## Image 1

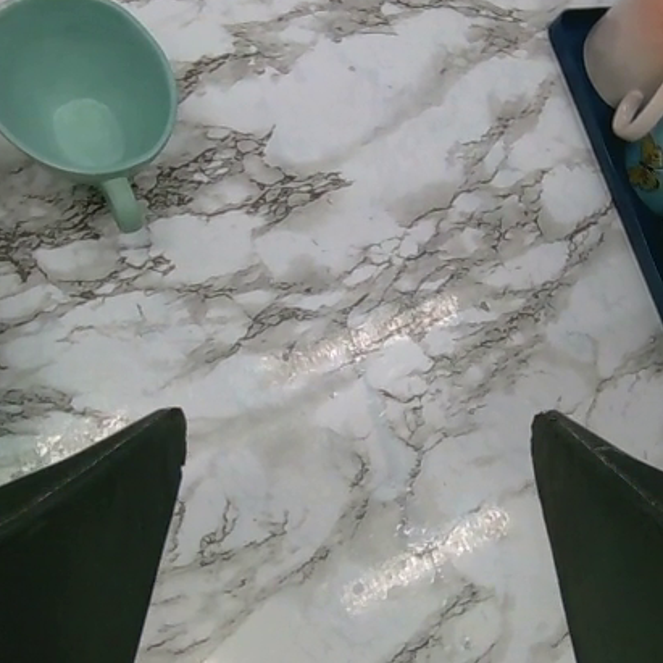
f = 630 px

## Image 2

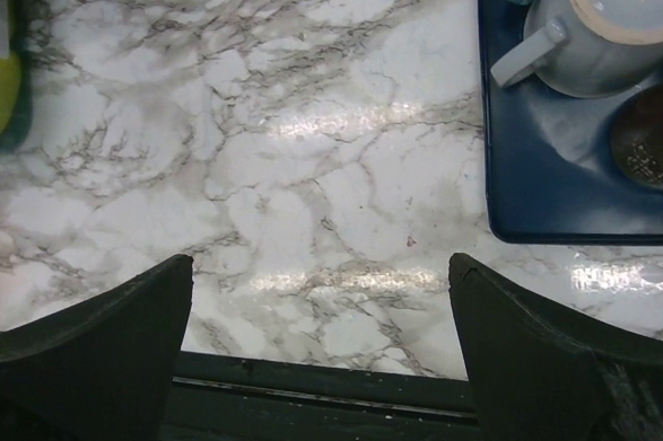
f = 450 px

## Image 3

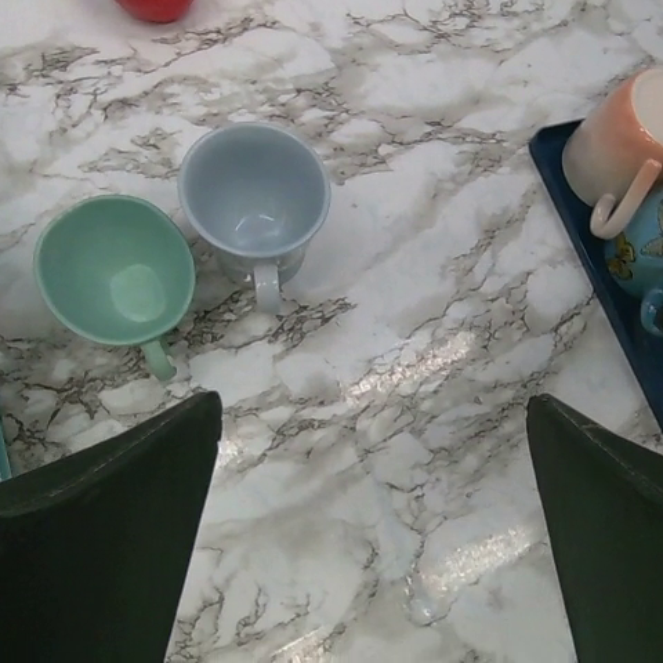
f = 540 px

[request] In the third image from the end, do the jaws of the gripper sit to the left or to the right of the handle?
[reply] left
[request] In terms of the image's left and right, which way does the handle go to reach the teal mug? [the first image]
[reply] left
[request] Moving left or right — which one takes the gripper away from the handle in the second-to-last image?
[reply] left
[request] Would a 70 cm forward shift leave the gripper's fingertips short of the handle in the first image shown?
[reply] no
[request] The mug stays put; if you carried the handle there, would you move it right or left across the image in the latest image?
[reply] left
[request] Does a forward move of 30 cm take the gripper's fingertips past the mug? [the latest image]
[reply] yes
